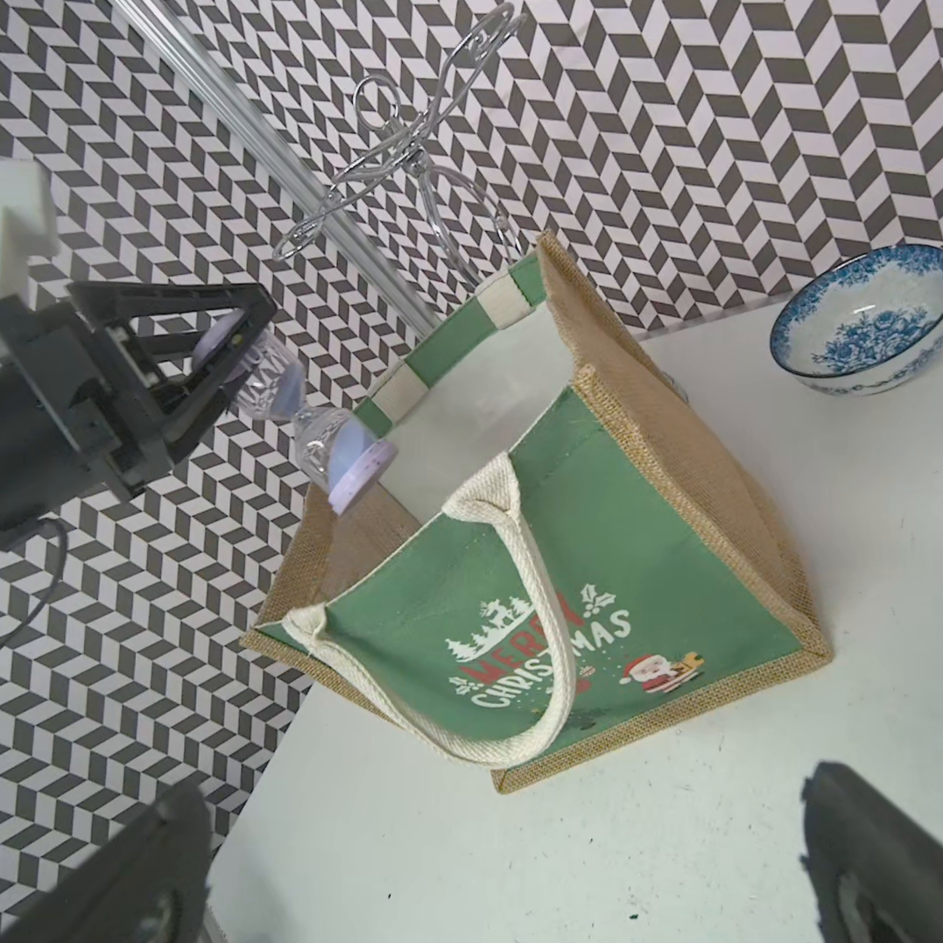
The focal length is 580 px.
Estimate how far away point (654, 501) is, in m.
0.280
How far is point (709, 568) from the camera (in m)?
0.307
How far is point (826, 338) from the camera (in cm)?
48.2
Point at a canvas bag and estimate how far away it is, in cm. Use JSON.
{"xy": [594, 600], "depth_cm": 31.4}
